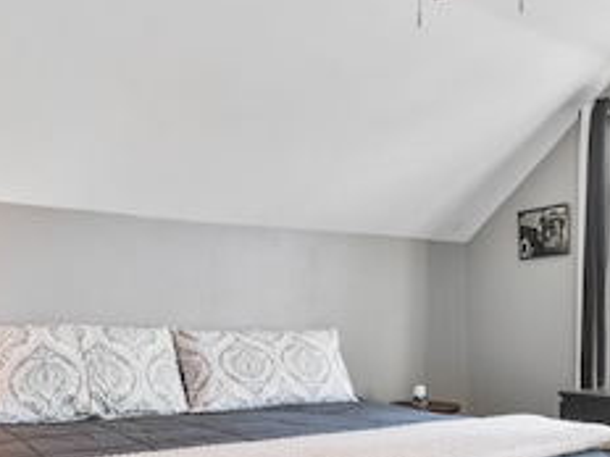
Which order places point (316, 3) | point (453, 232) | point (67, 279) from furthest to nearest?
point (453, 232) > point (67, 279) > point (316, 3)

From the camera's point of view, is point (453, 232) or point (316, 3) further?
point (453, 232)

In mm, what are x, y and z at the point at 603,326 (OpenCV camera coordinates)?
(1500, 503, 3721)

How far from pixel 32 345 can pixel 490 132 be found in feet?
8.13

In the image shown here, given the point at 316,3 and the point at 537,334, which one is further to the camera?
the point at 537,334

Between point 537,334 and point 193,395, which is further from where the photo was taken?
point 537,334

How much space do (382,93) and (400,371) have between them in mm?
1831

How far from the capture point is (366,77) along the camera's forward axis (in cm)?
349

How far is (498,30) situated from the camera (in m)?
3.41

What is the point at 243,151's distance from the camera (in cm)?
372

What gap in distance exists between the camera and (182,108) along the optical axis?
341 cm

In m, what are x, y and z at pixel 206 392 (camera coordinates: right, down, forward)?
(-0.44, 0.75, 3.39)

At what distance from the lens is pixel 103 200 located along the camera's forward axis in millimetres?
3739

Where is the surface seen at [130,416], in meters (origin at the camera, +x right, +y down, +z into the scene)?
(-0.73, 0.79, 3.14)

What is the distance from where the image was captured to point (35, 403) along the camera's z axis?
299 cm

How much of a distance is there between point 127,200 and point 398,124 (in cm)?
136

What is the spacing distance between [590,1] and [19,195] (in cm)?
257

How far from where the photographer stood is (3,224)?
3.55 metres

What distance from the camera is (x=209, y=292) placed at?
404 cm

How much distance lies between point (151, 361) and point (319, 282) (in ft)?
4.37

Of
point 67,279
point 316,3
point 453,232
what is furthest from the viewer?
point 453,232

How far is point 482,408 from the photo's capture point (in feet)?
15.0

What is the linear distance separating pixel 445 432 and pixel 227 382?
4.48 feet
